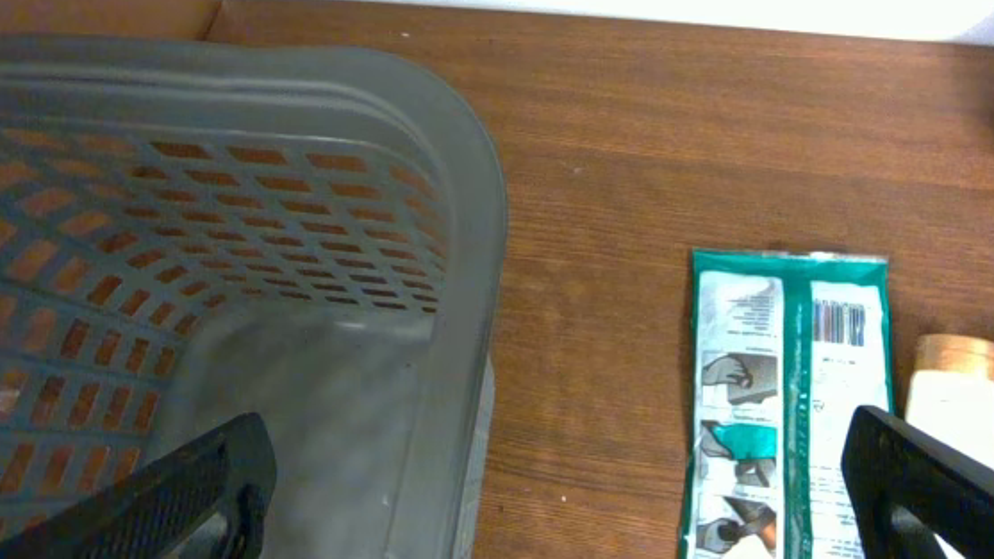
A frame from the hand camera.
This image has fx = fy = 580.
### If the grey basket @ (248, 193) were pushed sideways toward the image's nearest edge, would it go left or right?
left

### To hold on to the barcode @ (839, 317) for as long as possible while panning, which way should the camera go, left or right?
right

